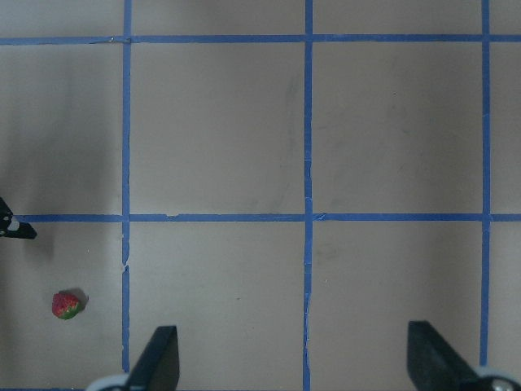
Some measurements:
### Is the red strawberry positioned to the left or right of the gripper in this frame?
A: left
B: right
A

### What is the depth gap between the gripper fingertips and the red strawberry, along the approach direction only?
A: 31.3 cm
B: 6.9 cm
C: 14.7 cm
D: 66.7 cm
A

